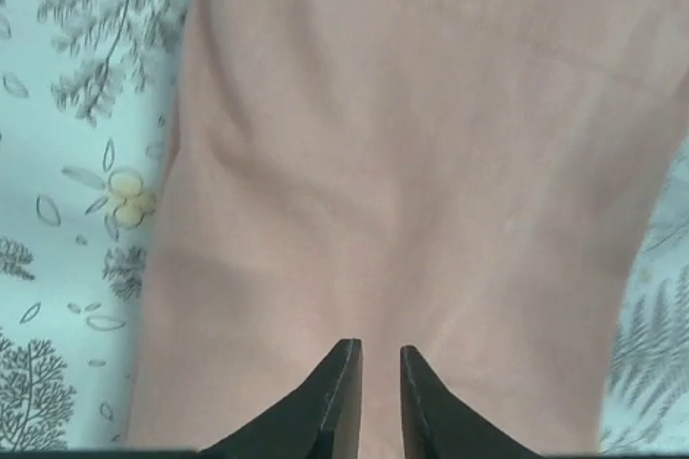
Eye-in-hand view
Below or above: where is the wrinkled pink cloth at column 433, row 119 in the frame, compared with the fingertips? above
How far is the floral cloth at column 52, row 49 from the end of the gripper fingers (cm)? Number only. 11.9
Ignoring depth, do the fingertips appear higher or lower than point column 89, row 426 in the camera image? higher
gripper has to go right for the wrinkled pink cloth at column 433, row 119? yes
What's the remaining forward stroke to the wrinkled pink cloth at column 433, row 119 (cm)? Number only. 10.4
